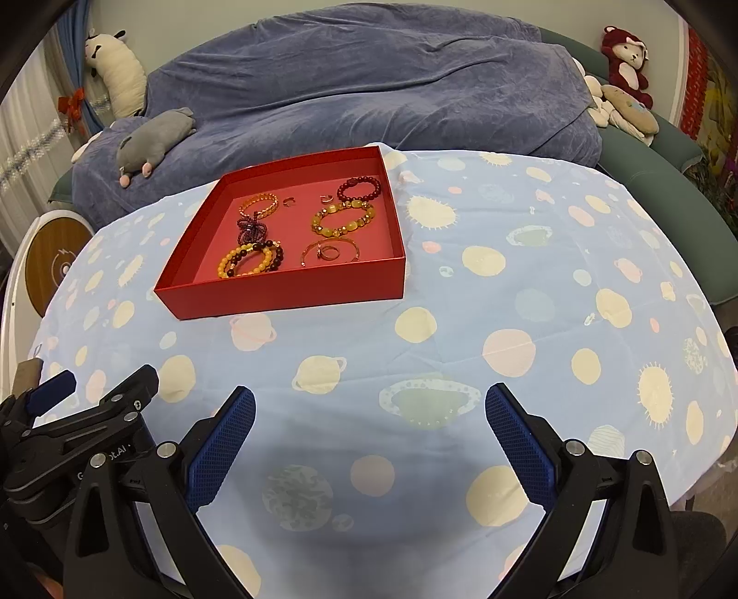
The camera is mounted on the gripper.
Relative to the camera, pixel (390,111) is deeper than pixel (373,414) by 55.1 cm.
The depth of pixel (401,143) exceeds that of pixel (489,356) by 56.0 cm.
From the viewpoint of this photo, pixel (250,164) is 77.6 cm away.
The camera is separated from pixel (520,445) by 7.2 cm.
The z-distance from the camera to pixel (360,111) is 75.6 cm.
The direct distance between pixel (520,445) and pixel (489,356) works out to 14.8 cm.
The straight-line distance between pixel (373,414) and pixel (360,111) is 90.6 cm.
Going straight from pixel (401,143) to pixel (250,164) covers 48.1 cm.
